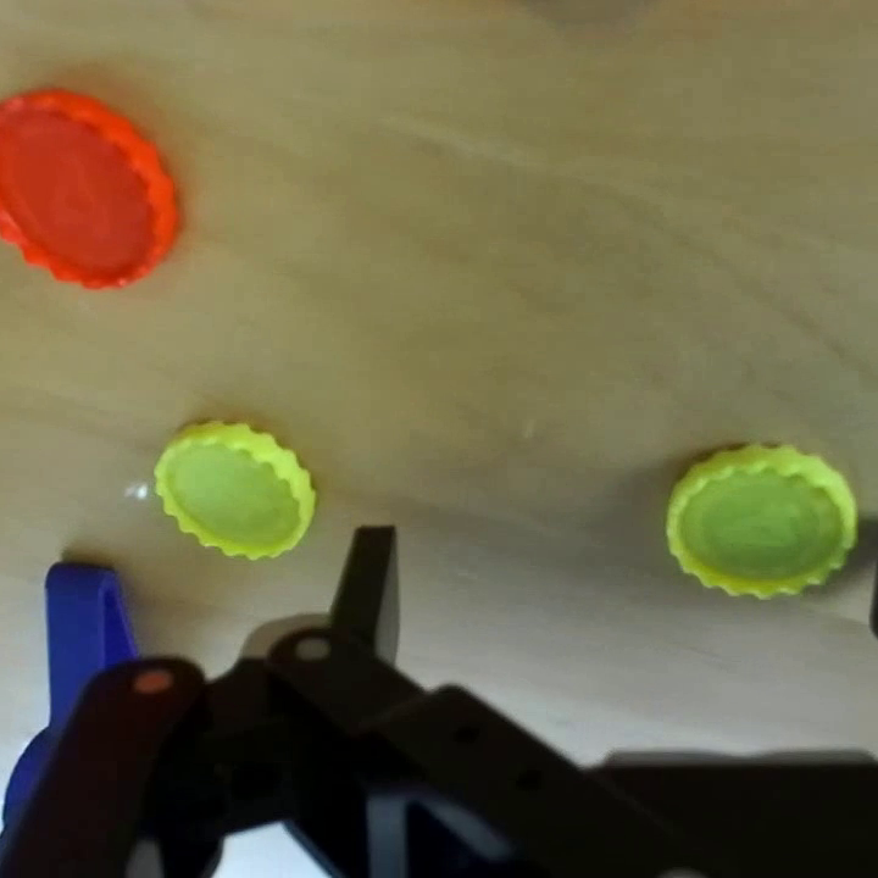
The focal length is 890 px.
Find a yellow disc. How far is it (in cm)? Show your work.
Position in the image: (232, 479)
Edge pixels: (160, 457), (309, 521)
Span in pixels = √((309 - 160)² + (521 - 457)²) = 162 px
Real span ≈ 3.1 cm
Distance = focal length × real span / span in pixels = 890 × 3.1 / 162 = 17.0 cm
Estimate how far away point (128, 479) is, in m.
0.189
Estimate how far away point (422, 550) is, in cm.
18.5
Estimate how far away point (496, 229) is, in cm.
13.9
